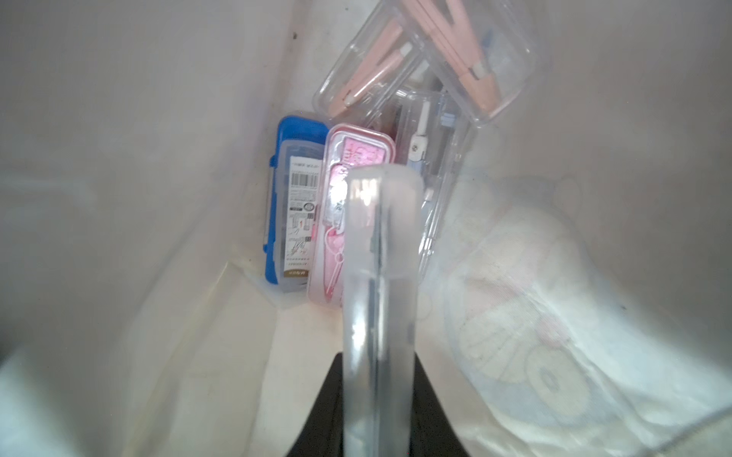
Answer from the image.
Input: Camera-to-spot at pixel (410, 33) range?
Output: approx. 155mm
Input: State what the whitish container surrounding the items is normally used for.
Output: carrying or storing things
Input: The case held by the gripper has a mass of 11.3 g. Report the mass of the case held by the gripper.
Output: The case held by the gripper has a mass of 11.3 g.
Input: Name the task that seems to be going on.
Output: moving a plastic case into or out of a bag
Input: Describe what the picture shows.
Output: A dark gripper holds a translucent plastic case over a whitish bag containing several small cases, including a blue one, a pink one and clear ones.
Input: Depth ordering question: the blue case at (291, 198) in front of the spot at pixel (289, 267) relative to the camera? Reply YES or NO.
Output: YES
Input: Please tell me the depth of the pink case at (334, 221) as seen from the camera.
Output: approx. 196mm
